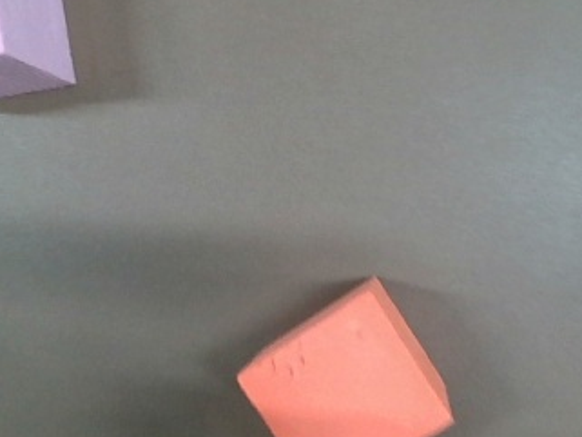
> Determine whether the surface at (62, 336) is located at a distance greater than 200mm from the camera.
yes
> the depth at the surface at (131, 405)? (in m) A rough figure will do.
0.33
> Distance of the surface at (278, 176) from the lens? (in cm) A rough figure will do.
32
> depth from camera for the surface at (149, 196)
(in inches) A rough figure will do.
13
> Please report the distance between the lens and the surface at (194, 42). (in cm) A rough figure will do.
33
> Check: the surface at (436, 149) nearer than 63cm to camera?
yes
